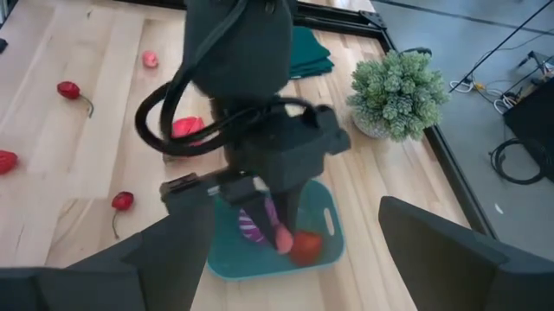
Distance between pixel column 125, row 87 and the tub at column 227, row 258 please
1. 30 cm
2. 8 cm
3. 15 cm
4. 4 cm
1
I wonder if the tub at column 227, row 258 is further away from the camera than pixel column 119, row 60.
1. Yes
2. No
2
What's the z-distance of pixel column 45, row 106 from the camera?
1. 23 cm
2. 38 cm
2
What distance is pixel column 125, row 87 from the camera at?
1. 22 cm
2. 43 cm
2
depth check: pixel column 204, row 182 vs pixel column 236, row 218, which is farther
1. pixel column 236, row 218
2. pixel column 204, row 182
1
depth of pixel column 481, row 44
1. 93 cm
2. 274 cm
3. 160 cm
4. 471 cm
2
